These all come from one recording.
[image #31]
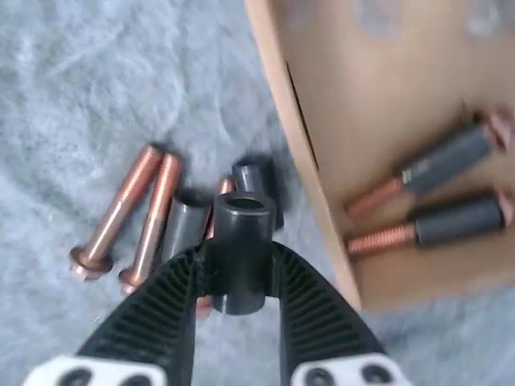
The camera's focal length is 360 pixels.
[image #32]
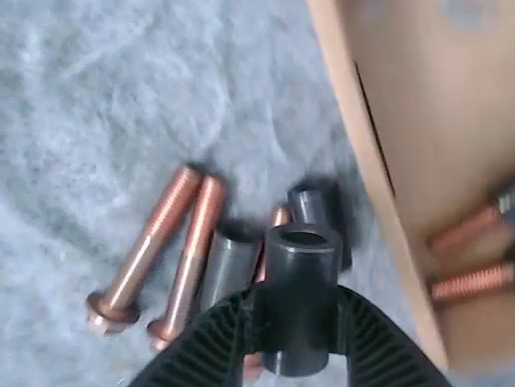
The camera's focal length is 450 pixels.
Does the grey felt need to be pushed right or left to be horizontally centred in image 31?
right
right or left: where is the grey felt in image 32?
left
